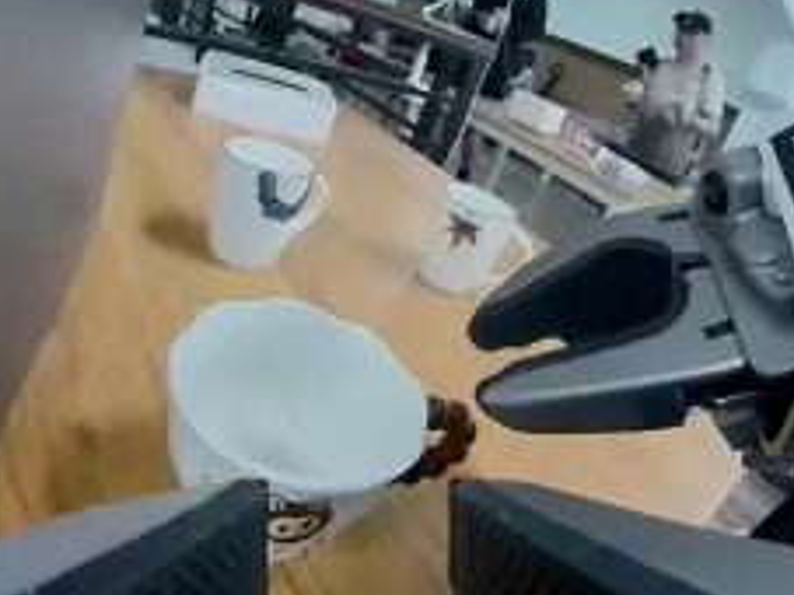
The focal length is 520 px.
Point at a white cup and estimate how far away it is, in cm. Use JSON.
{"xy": [267, 197], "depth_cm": 39.0}
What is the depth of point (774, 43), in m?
3.476
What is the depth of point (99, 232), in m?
0.395
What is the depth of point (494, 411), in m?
0.196
